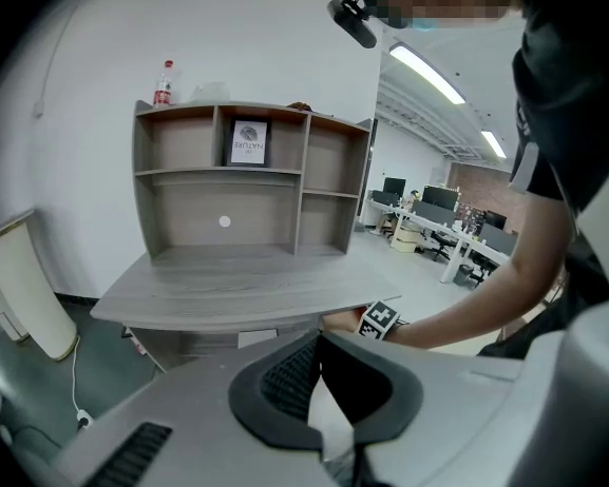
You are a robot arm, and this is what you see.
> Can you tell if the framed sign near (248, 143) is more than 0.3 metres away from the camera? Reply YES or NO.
YES
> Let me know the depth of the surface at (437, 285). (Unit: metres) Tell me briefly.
Approximately 1.79 metres.
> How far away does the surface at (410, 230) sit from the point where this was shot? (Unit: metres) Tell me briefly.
Approximately 2.66 metres.
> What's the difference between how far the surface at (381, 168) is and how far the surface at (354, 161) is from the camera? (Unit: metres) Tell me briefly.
Estimated 2.70 metres.
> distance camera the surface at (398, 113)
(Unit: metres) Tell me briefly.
Around 2.63 metres.
